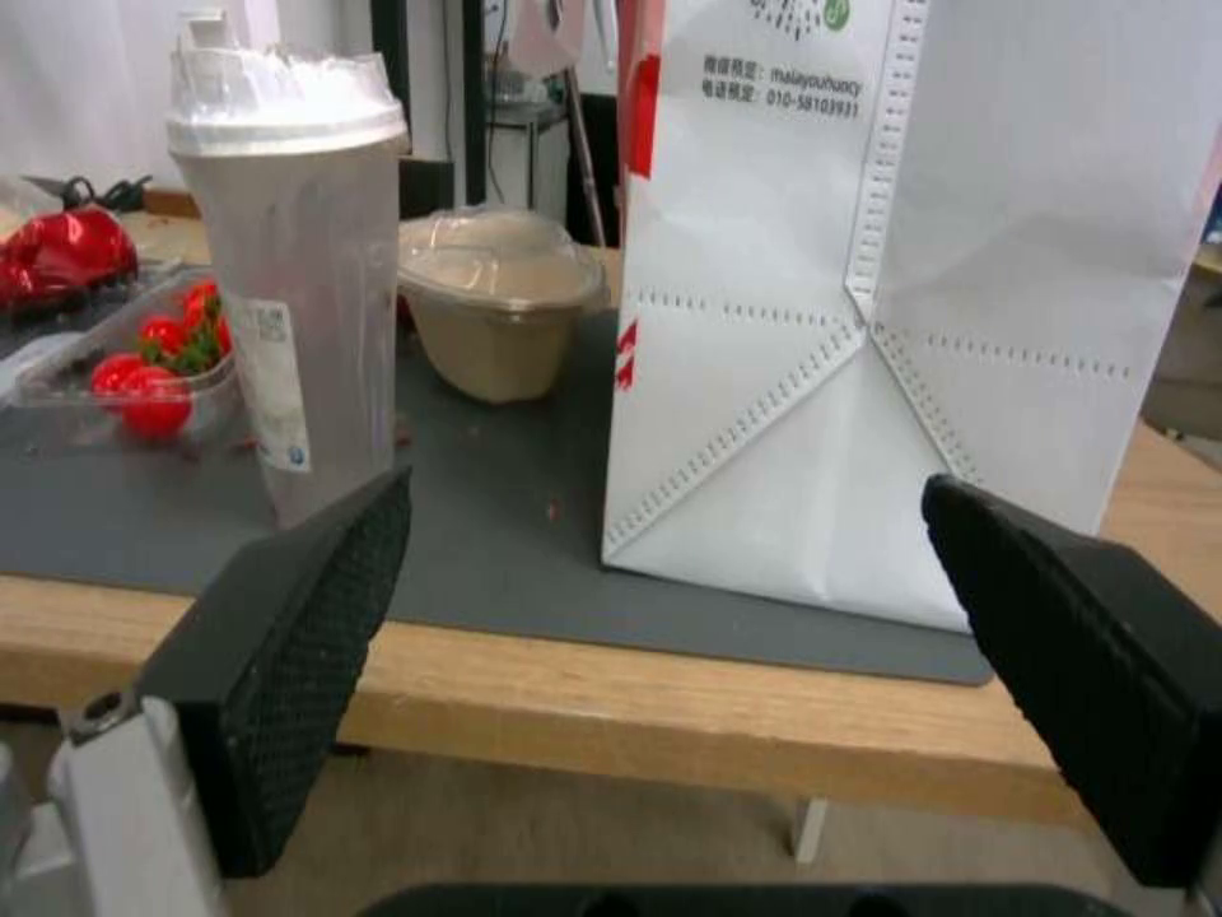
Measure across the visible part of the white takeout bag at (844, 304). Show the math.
Real size ≈ 20.2 cm
Edges: (623, 296), (1169, 318)
Apparent size = √((1169 − 623)² + (318 − 296)²) = 546 px
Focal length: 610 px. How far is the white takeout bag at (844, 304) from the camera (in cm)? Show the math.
Depth = focal length × real size / apparent size = 610 × 20.2 / 546 = 22.6 cm
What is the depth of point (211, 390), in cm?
36.5
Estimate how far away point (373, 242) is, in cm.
26.5
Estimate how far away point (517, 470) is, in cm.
36.3
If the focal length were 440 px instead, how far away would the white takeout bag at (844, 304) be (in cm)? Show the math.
Depth = focal length × real size / apparent size = 440 × 20.2 / 546 = 16.3 cm
